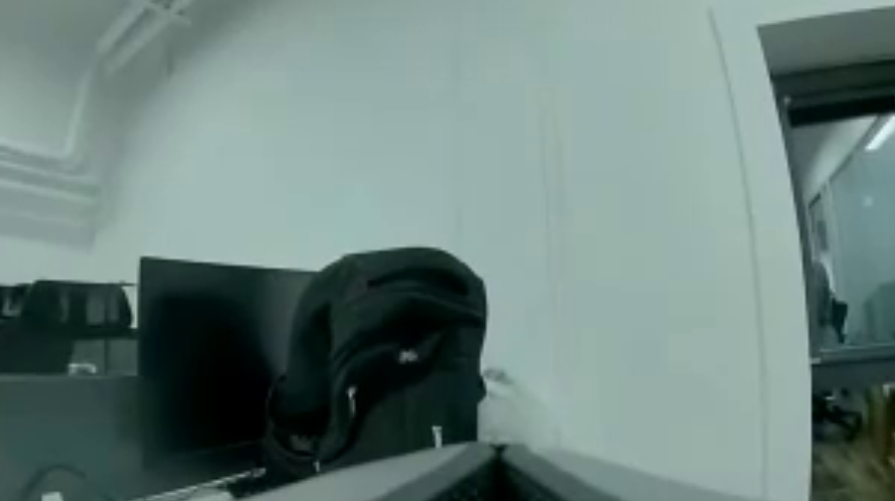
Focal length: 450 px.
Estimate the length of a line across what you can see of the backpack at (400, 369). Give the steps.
Physical size ≈ 29.1 cm
Edge pixels: (284, 362), (480, 375)
Size in the image = √((480 - 284)² + (375 - 362)²) = 196 px
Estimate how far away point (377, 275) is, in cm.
58.3
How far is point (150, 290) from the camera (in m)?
0.673
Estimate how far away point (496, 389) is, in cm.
108.4
